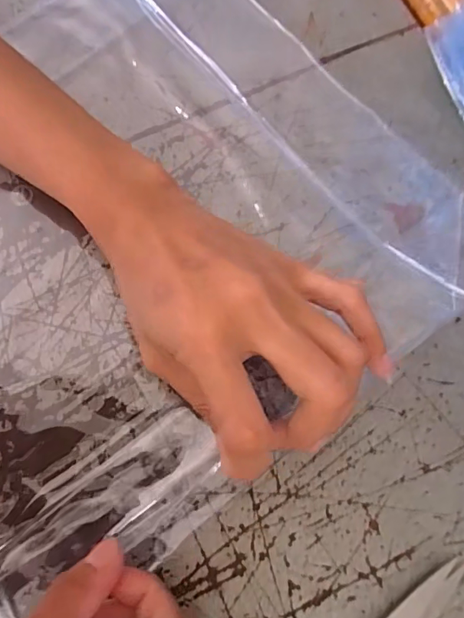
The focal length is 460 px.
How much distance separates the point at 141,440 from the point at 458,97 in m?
0.242

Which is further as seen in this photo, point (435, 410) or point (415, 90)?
point (415, 90)

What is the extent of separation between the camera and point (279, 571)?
0.666ft

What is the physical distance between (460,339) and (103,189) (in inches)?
7.41

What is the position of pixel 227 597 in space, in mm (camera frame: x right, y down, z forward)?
(-4, 126, 196)

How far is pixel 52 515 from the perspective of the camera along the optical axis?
0.629ft

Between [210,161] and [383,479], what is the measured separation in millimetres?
179

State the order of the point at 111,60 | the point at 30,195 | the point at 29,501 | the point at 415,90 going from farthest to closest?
the point at 415,90, the point at 111,60, the point at 30,195, the point at 29,501

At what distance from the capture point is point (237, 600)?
19.7 cm

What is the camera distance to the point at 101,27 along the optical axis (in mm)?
261

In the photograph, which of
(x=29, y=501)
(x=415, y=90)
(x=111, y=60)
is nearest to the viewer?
(x=29, y=501)

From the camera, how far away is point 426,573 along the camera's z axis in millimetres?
213

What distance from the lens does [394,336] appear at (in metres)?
0.242

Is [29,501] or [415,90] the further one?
[415,90]

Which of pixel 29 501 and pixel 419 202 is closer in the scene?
pixel 29 501

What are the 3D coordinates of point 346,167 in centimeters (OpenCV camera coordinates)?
(5.7, -7.4, 26.3)

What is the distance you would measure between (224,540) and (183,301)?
11.2 centimetres

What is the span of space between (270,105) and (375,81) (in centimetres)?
6.3

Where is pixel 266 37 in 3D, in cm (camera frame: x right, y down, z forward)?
(1.5, -15.0, 27.4)

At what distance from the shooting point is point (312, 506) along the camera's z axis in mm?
213

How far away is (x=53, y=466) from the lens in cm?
19.8

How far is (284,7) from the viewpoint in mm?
288

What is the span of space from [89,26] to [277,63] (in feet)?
0.352
